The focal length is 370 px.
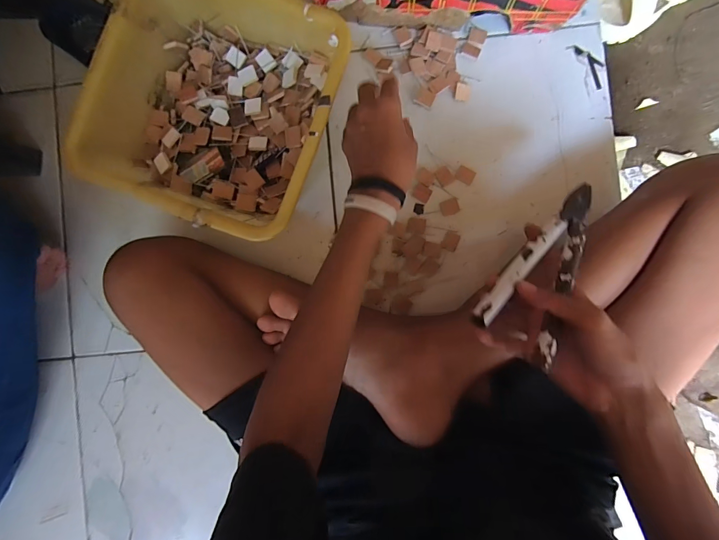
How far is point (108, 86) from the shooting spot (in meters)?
0.426

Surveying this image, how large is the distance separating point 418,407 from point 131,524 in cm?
48.0

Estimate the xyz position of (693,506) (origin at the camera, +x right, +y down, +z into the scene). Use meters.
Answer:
(0.251, 0.177, 0.278)

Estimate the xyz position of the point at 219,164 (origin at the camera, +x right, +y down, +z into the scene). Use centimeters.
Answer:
(-17.6, -13.5, 46.7)

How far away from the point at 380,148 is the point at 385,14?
0.244 m

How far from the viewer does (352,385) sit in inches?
16.83

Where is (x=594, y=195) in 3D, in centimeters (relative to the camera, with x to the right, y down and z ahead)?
(32.1, -10.1, 48.6)

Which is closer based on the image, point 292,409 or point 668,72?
point 292,409

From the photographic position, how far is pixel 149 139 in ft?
1.602

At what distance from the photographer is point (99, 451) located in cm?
55.8

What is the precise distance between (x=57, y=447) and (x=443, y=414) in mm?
552

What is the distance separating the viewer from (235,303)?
447 mm

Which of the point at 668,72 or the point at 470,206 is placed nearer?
the point at 470,206

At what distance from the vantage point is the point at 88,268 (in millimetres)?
549

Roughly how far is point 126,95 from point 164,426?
0.450 metres

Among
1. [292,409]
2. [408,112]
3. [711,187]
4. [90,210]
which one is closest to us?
[292,409]

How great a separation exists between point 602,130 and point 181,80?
57.5cm

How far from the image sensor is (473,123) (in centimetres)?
50.2

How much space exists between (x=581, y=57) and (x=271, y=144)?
1.463 ft

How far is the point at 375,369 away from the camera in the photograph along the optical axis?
1.314ft

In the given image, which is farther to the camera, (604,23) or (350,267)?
(604,23)

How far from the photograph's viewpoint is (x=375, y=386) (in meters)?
0.401

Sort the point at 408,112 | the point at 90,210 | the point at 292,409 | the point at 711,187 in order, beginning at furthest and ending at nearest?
the point at 90,210
the point at 408,112
the point at 711,187
the point at 292,409
